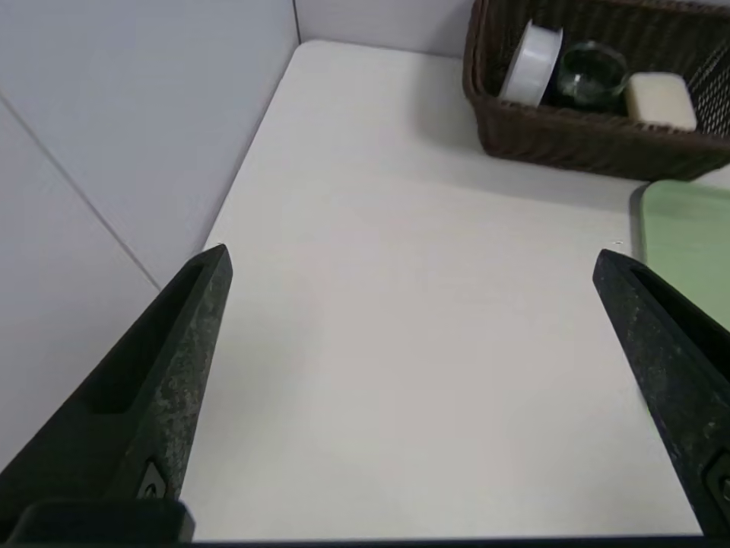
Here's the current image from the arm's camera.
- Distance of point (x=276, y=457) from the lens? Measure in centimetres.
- Approx. 38.9 cm
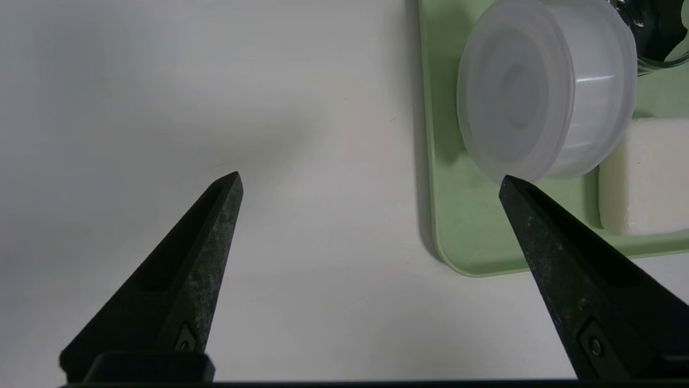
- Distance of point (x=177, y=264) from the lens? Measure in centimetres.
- Approx. 8.1 cm
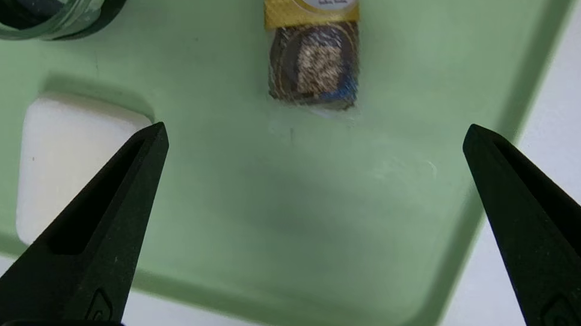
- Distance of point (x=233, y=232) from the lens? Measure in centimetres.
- Approx. 22.8 cm
